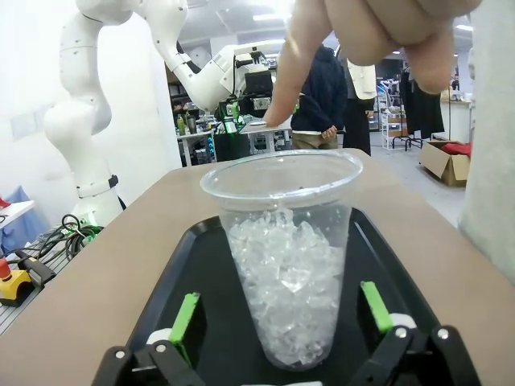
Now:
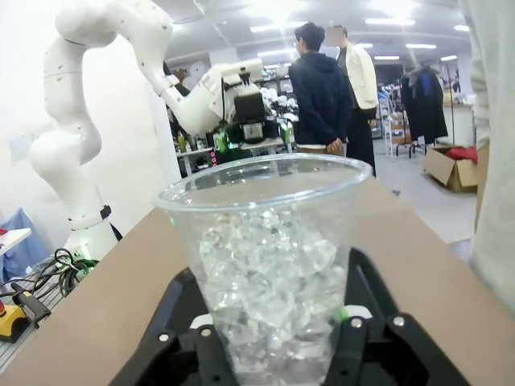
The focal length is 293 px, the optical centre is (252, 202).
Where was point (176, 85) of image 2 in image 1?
[188, 62]
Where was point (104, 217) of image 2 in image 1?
[111, 186]
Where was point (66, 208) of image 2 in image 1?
[74, 177]
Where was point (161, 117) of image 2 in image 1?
[163, 99]
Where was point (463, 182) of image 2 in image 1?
[457, 176]
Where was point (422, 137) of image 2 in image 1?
[418, 132]
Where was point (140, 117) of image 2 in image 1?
[143, 98]
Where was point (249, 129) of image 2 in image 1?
[258, 101]
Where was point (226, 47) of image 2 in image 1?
[227, 34]
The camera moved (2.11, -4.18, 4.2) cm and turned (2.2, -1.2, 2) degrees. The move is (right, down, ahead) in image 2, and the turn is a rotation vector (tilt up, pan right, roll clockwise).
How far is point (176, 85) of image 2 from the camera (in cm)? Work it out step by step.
In image 1: (188, 62)
Lens distortion: too large to triangulate
Depth ≈ 62.5 cm
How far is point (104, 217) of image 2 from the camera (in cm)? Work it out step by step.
In image 1: (111, 186)
Lens distortion: too large to triangulate
Depth ≈ 72.0 cm
